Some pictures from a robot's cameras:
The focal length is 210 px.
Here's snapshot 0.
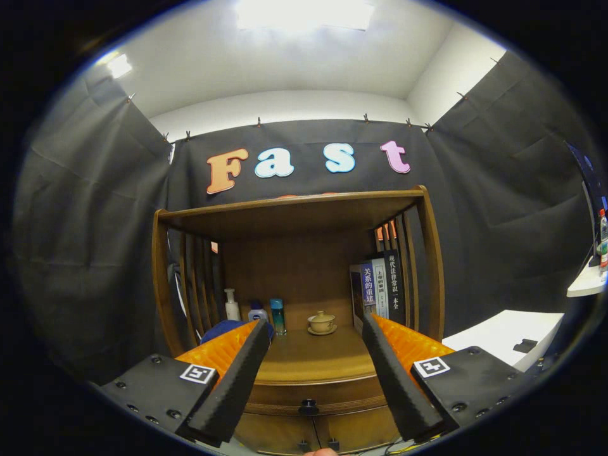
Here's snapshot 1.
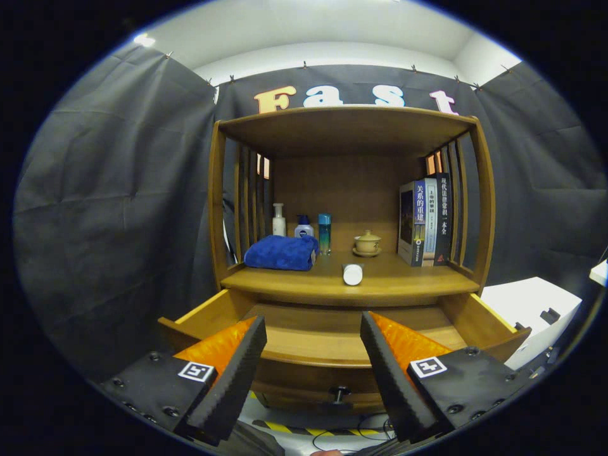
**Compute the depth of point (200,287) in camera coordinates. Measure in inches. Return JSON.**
{"estimate_in": 42.1}

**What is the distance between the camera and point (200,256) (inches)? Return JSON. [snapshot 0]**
{"estimate_in": 23.5}

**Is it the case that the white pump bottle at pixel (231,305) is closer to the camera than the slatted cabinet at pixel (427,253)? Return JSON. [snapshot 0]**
{"estimate": false}

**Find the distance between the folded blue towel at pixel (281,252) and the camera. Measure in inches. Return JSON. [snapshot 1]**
{"estimate_in": 19.8}

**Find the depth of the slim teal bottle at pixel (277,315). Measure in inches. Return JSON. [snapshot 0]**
{"estimate_in": 26.5}

